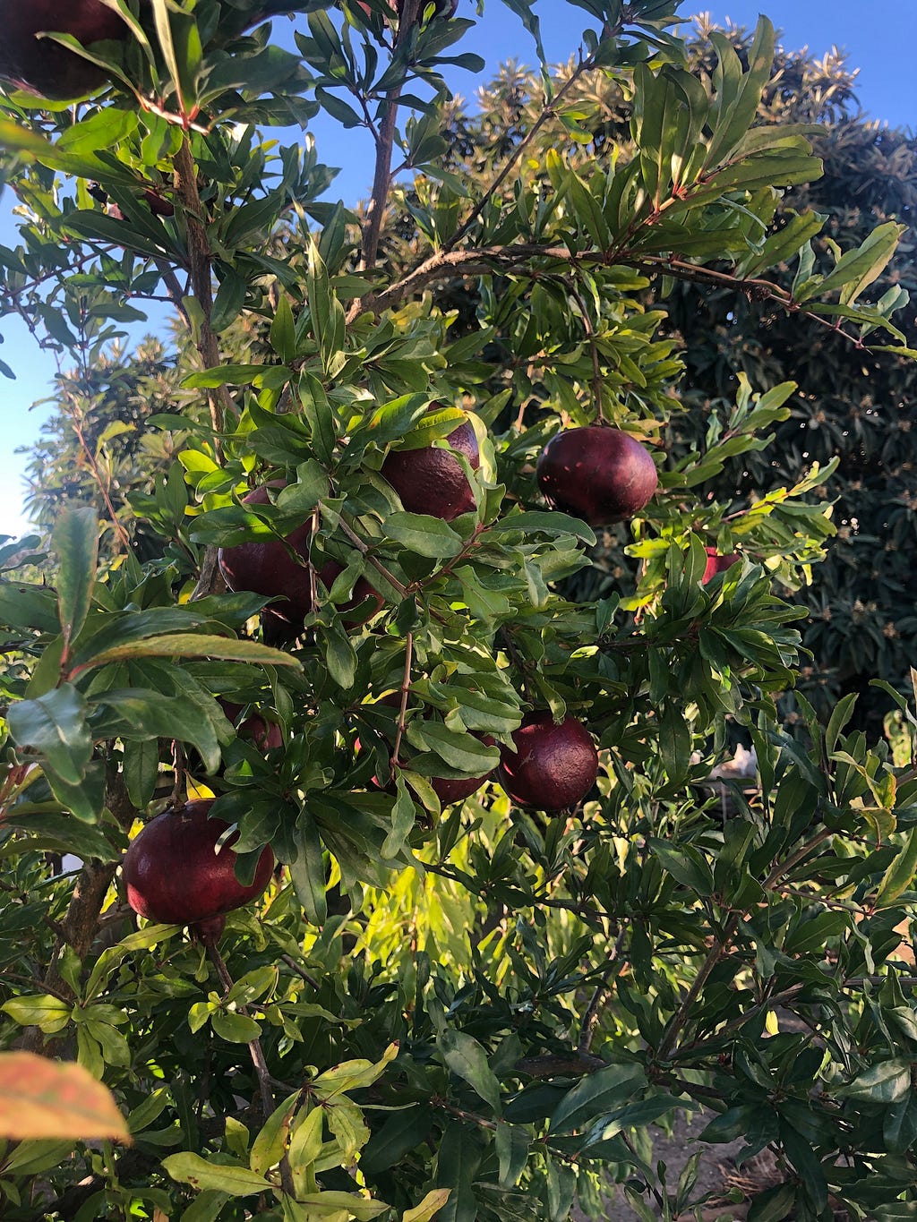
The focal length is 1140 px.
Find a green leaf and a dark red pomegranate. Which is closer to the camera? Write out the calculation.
Green leaf: pixel (193, 649), depth: about 41.8 cm
Dark red pomegranate: pixel (287, 573), depth: about 60.6 cm
Compare the depths: 41.8 < 60.6
Answer: green leaf
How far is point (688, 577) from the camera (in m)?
0.746
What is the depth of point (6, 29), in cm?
56.0
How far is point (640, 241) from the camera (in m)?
0.804
